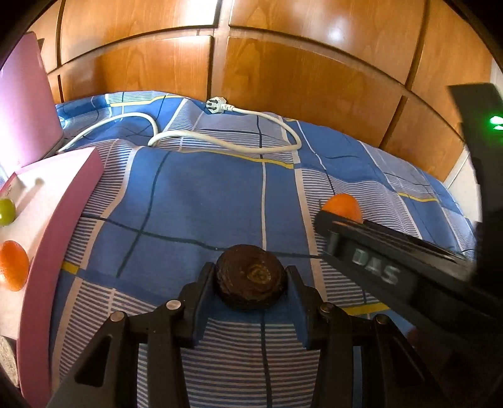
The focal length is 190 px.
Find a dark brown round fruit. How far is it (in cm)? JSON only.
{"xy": [250, 276], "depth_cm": 10.0}
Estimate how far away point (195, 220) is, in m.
0.136
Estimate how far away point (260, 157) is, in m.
0.194
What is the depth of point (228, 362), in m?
0.081
